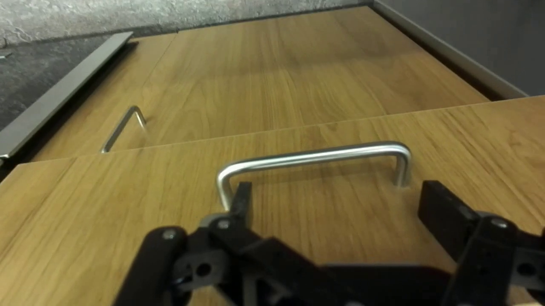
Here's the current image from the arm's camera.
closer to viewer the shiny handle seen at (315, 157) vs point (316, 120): shiny handle seen at (315, 157)
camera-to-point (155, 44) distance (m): 0.701
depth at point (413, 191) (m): 0.191
